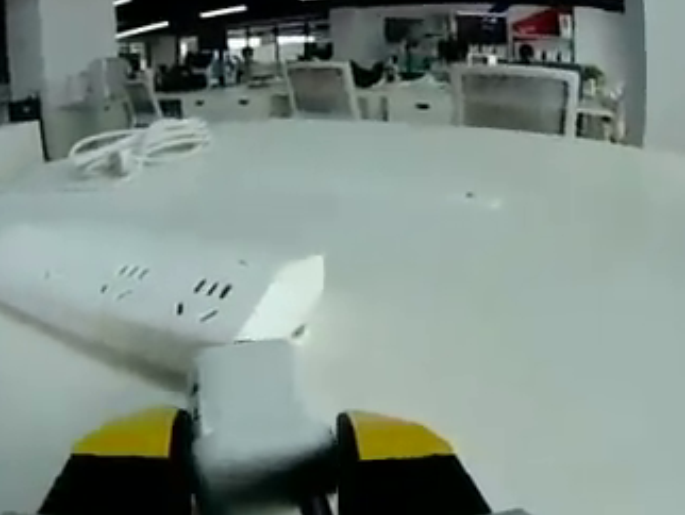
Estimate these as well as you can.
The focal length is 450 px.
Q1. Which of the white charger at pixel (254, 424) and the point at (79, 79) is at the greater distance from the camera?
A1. point at (79, 79)

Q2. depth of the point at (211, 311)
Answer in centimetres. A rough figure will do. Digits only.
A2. 17

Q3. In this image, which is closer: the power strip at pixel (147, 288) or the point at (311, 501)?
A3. point at (311, 501)

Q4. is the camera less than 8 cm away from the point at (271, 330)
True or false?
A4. False.

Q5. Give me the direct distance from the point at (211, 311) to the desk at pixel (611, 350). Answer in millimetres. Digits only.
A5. 190

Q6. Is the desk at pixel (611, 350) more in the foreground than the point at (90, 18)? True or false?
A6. True.

